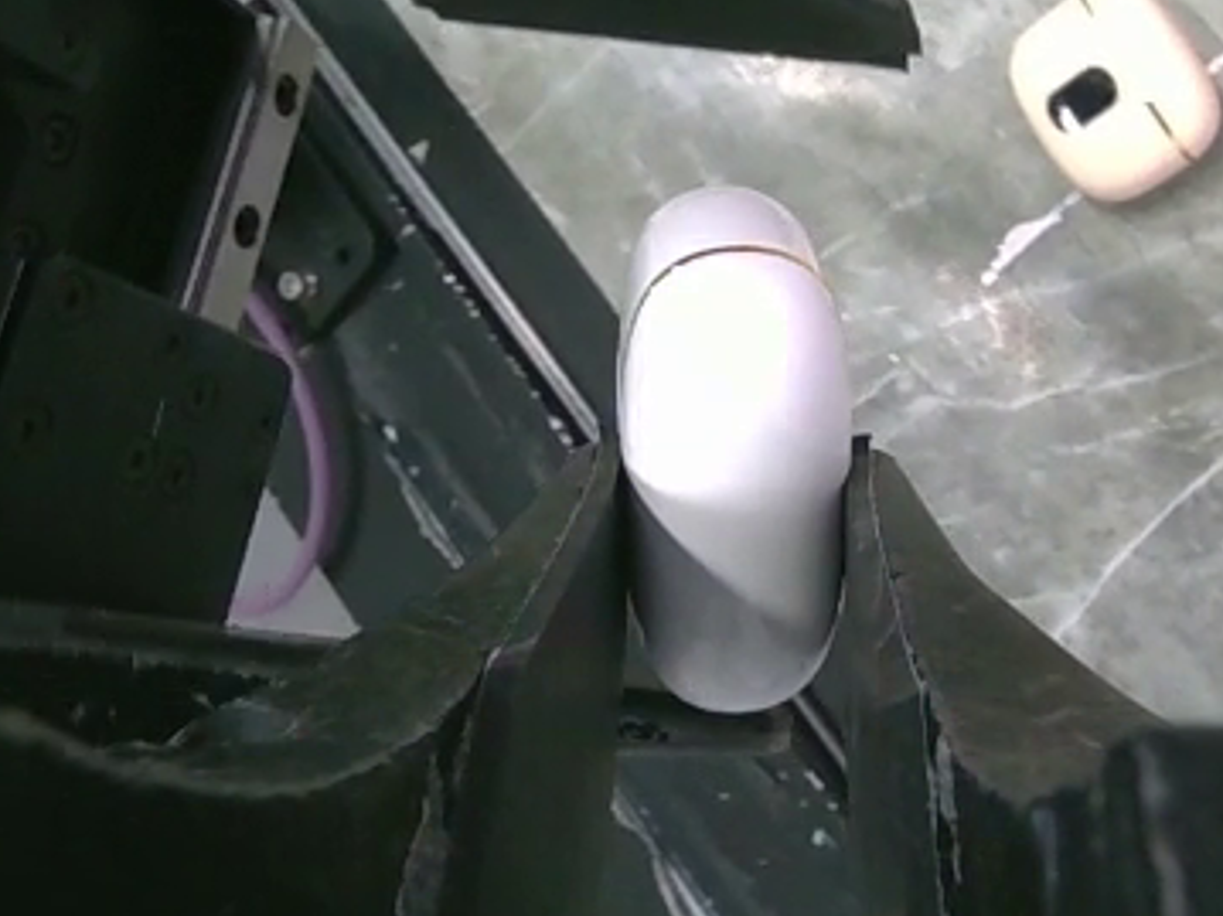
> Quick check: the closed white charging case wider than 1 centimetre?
Yes.
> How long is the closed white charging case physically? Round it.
6 centimetres.
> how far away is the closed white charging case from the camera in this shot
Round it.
12 centimetres.
